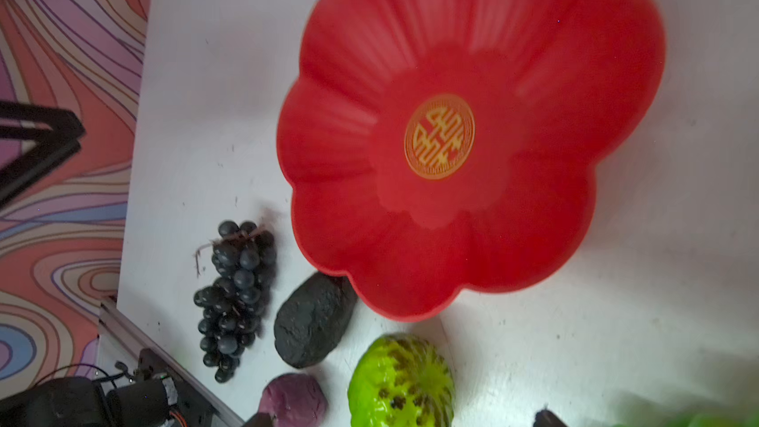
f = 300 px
[INFO] the gold emblem physical width: 6 cm
